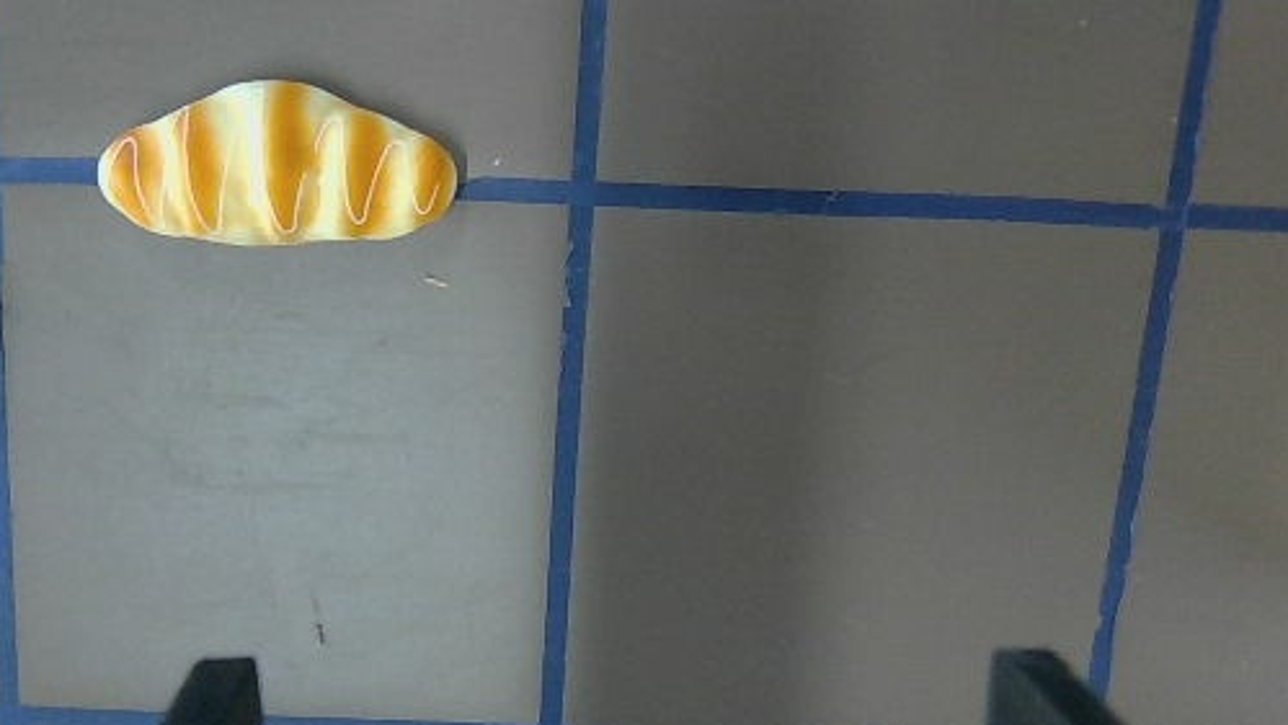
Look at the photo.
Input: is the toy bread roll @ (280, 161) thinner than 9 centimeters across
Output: Yep
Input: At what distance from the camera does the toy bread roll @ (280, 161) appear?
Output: ~44.0 centimeters
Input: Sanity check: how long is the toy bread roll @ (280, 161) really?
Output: ~13.2 centimeters
